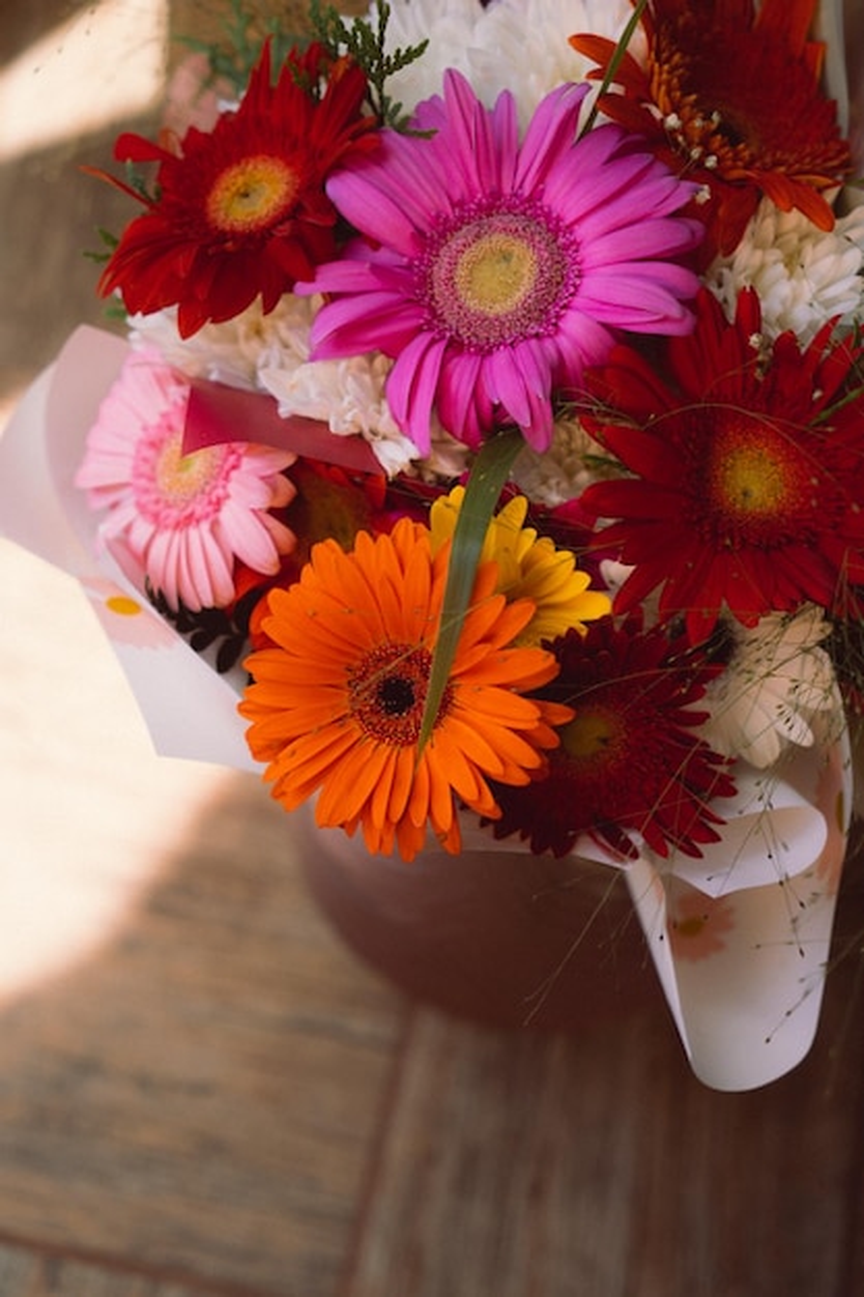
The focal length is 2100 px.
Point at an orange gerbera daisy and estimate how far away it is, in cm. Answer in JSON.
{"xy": [382, 693], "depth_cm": 57.4}
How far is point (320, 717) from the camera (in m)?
0.57
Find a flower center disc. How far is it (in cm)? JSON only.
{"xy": [498, 278], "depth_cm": 57.7}
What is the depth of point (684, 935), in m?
0.65
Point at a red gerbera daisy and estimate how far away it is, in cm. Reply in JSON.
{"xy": [241, 195], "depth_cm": 58.3}
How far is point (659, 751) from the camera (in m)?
0.59
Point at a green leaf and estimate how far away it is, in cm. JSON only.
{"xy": [469, 558], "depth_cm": 53.6}
